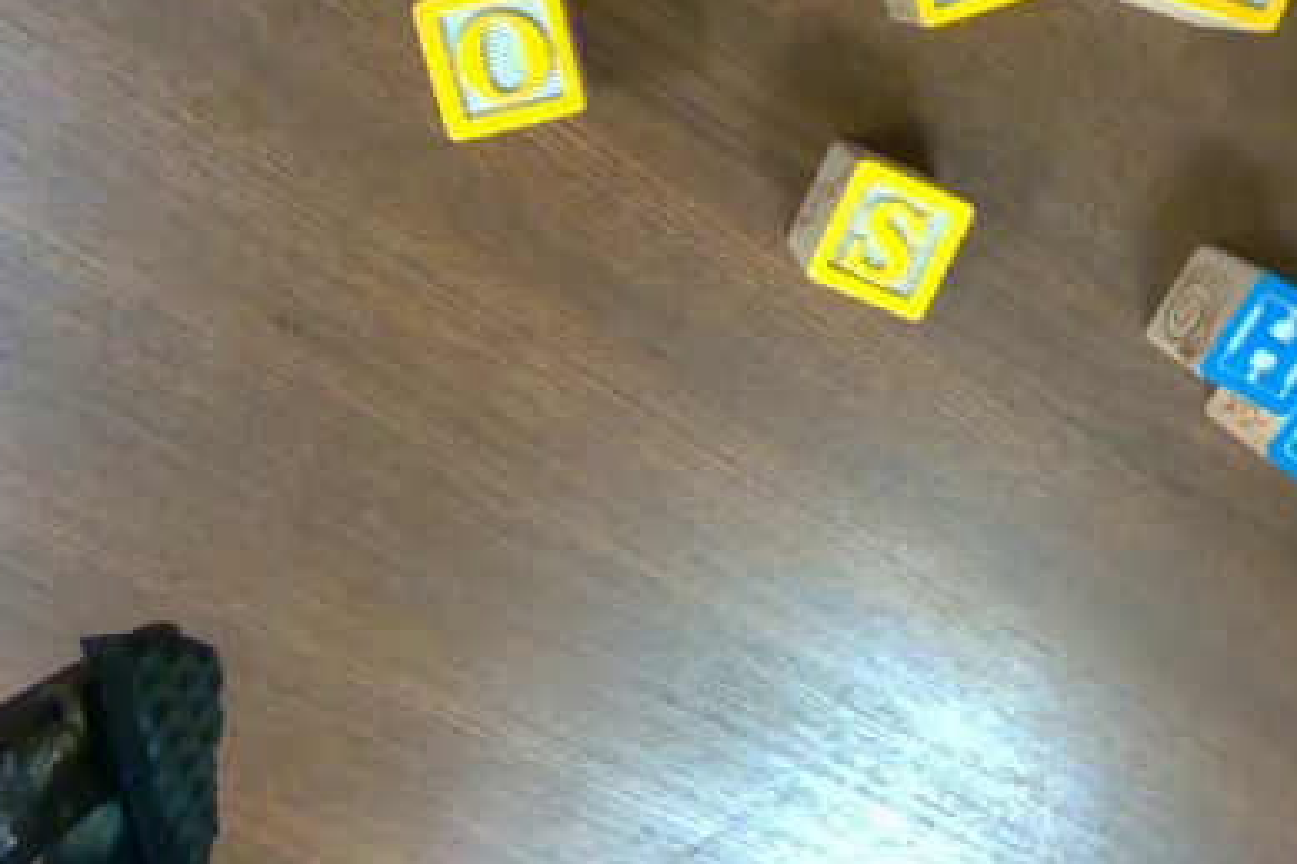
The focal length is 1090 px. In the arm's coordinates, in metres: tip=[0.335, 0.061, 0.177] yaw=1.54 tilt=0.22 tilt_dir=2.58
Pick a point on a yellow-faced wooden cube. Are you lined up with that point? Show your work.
Yellow-faced wooden cube: at (885, 225)
Where the gripper would land: (662, 235)
Gap right in the image ≈ 0.051 m
Gap up in the image ≈ 0.008 m
Image right, in the arm's axes = (cos(yaw), sin(yaw)) = (cos(1.54), sin(1.54)) = (0.031, 1.000)
Image up, in the arm's axes = (-sin(yaw), cos(yaw)) = (-1.000, 0.031)
Move = gap right × image right + gap up × image up = 0.051 × (0.031, 1.000) + 0.008 × (-1.000, 0.031) = (-0.006, 0.051) m
Target = tip + move = (0.335, 0.061) + (-0.006, 0.051) = (0.329, 0.112) m
Distance to move = √((-0.006)² + 0.051²) = 0.051 m
Lined up (within 0.02 m)? 0.051 ≥ 0.02, so no
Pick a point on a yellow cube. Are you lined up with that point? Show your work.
Yellow cube: at (498, 45)
Where the gripper would land: (662, 235)
Gap right in the image ≈ -0.034 m
Gap up in the image ≈ 0.048 m
Image right, in the arm's axes = (cos(yaw), sin(yaw)) = (cos(1.54), sin(1.54)) = (0.031, 1.000)
Image up, in the arm's axes = (-sin(yaw), cos(yaw)) = (-1.000, 0.031)
Move = gap right × image right + gap up × image up = -0.034 × (0.031, 1.000) + 0.048 × (-1.000, 0.031) = (-0.049, -0.033) m
Target = tip + move = (0.335, 0.061) + (-0.049, -0.033) = (0.286, 0.028) m
Distance to move = √((-0.049)² + (-0.033)²) = 0.059 m
Lined up (within 0.02 m)? 0.059 ≥ 0.02, so no
